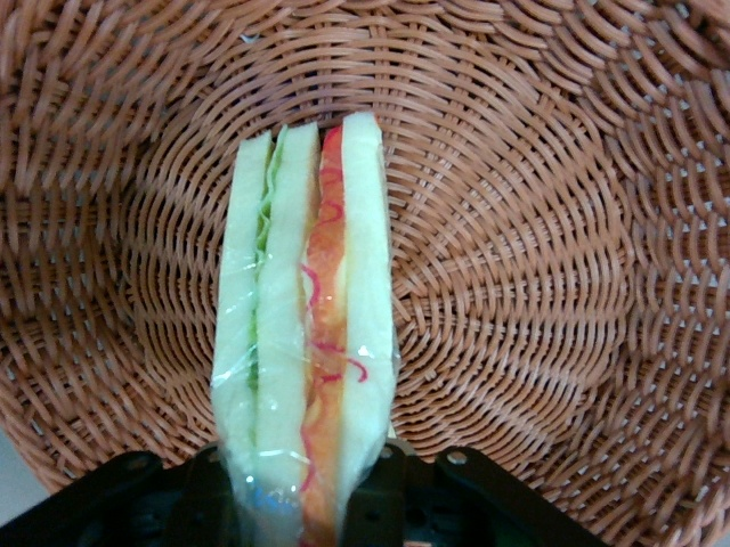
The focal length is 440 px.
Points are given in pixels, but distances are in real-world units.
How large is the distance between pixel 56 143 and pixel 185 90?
48 millimetres

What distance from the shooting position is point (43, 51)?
134 millimetres

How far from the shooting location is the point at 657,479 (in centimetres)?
16.4

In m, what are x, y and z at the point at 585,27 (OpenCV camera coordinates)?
(0.066, -0.076, 0.133)

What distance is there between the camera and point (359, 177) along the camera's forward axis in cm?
12.9

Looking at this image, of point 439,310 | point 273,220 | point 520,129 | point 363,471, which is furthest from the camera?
point 439,310

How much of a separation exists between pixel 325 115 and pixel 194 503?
0.434 ft

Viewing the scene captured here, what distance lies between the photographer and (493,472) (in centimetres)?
11.0

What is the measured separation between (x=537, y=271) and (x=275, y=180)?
0.106 meters

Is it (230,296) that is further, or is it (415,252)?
(415,252)

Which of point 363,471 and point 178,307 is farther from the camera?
point 178,307

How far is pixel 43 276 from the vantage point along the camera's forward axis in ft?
0.561

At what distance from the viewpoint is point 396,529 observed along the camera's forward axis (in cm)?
8.5

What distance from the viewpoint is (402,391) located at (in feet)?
0.641

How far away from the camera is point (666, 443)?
0.165 metres

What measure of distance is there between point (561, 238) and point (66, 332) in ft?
0.668

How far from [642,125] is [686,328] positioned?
7.4 centimetres

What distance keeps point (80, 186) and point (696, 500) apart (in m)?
0.252

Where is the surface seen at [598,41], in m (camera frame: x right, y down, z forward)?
(0.070, -0.072, 0.134)

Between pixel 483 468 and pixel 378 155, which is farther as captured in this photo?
pixel 378 155

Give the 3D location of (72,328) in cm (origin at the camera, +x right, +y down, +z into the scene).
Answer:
(-12.4, 2.1, 18.5)

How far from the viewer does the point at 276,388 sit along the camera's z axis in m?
0.104

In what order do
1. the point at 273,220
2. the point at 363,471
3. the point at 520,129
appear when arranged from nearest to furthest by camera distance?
the point at 363,471
the point at 273,220
the point at 520,129
